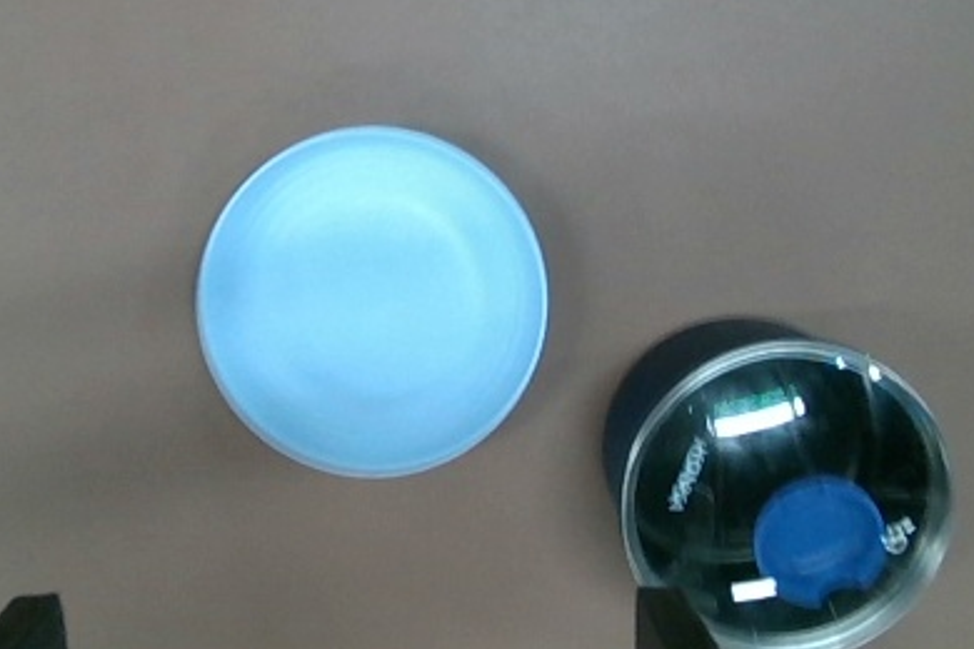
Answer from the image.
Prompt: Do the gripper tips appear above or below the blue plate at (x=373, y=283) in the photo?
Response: below

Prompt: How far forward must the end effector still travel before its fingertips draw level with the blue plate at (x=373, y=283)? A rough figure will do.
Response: 41 cm

